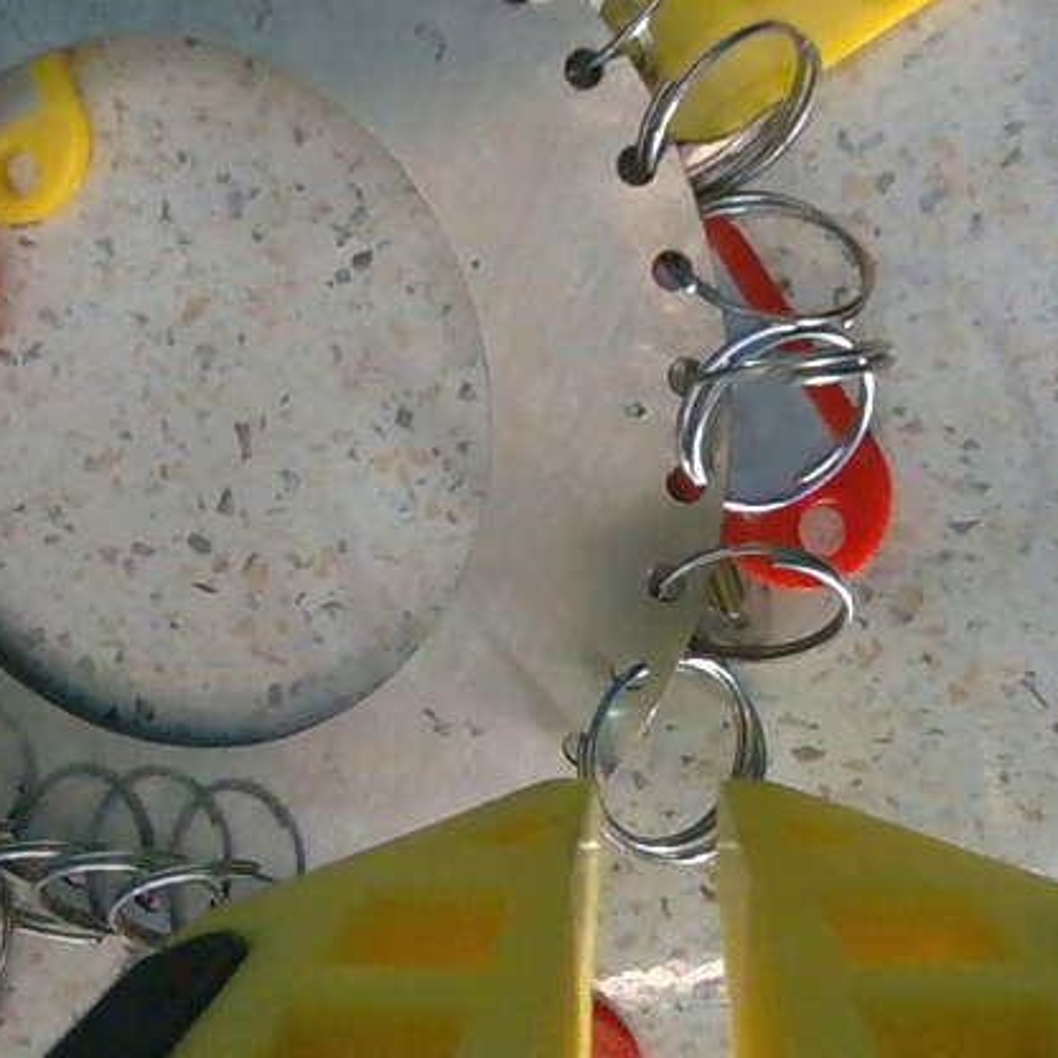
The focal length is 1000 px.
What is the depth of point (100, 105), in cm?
12.6
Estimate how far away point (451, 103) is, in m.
0.120
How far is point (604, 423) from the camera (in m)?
0.122
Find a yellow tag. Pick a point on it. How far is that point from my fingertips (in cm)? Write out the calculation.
Where the fingertips would meet: pixel (656, 827), depth ~ 9.3 cm
Yellow tag: pixel (24, 153), depth ~ 12.7 cm
Ahead = object depth - fingertip depth = 12.7 - 9.3 = 3.4 cm
Right of the fingertips ~ -8.1 cm
Down from the fingertips ~ -7.4 cm
Total distance = sqrt(ahead**2 + right**2 + down**2) = sqrt(3.4**2 + (-8.1)**2 + (-7.4)**2) = 11.5 cm
